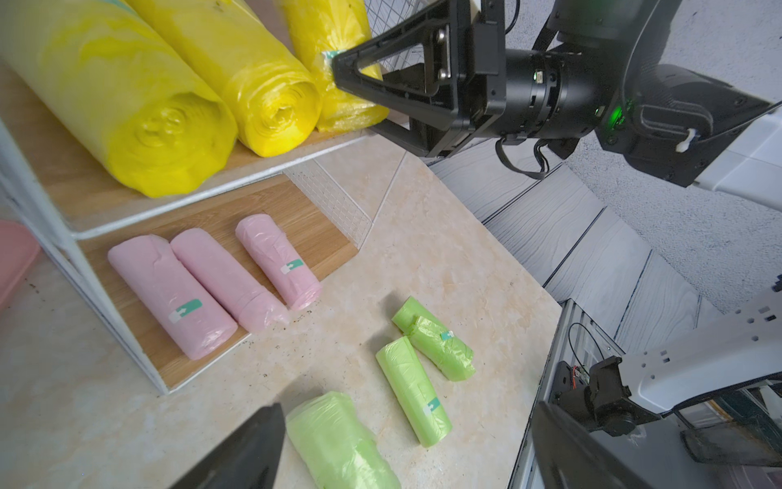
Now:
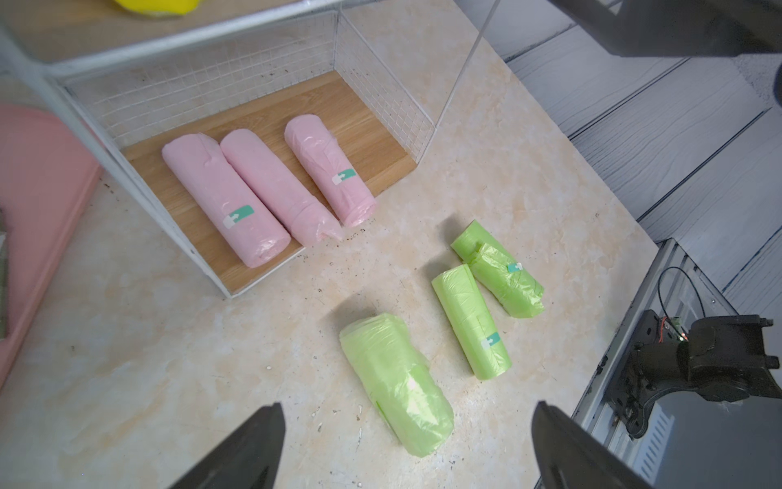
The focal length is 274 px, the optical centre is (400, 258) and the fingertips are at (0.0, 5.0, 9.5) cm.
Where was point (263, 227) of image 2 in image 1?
[210, 319]
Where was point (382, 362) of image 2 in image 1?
[329, 443]
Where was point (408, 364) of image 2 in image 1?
[355, 440]
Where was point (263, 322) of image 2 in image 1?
[202, 416]
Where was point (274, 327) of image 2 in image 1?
[214, 421]
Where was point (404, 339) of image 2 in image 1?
[350, 416]
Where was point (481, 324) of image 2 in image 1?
[421, 392]
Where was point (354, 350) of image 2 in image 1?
[300, 434]
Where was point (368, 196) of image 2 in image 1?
[315, 282]
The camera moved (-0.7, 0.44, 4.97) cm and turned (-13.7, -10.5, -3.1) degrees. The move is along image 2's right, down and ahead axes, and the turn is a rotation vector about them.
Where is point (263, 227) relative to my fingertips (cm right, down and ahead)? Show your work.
In image 1: (210, 319)
Lens distortion: small
Corrected for the turn = (210, 319) rotated by (13.7, 10.5, 3.1) degrees = (278, 242)
Parallax in x = 278 - 263 = 15 px
Pixels from centre = 278 - 400 = -122 px
Depth = (focal length * move right - pixels from centre * move ahead) / parallax = (274 * (-0.7) - (-122) * 4.97) / 15 = (-191.8 - (-606.34)) / 15 = 414.54 / 15 = 27.6 cm
Right of the camera: about -13.9 cm
Down from the camera: about -3.0 cm
From the fingertips = (right, down, depth) - fingertips = (-13.9, -3.0, 27.6) - (0.0, 5.0, 9.5) = (-13.9, -8.0, 18.1) cm
Between the fingers? no
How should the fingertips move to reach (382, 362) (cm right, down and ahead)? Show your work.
In image 1: (329, 443)
Lens distortion: small
Corrected for the turn = (329, 443) rotated by (13.7, 10.5, 3.1) degrees = (379, 354)
Parallax in y = 354 - 362 = -8 px, too small to triangulate
Depth by eye: about 25.9 cm
Right of the camera: about -1.7 cm
Down from the camera: about 9.2 cm
From the fingertips = (right, down, depth) - fingertips = (-1.7, 9.2, 25.9) - (0.0, 5.0, 9.5) = (-1.7, 4.2, 16.4) cm
Between the fingers? no
